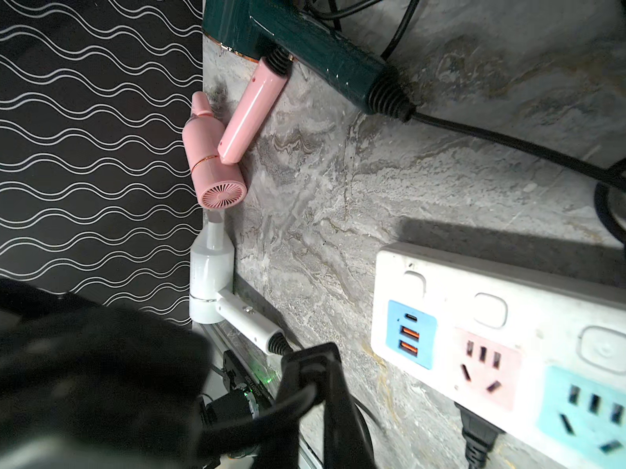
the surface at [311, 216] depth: 27.6cm.
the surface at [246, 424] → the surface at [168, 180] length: 56.3cm.
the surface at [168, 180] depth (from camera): 53.1cm.
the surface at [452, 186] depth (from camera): 17.1cm.
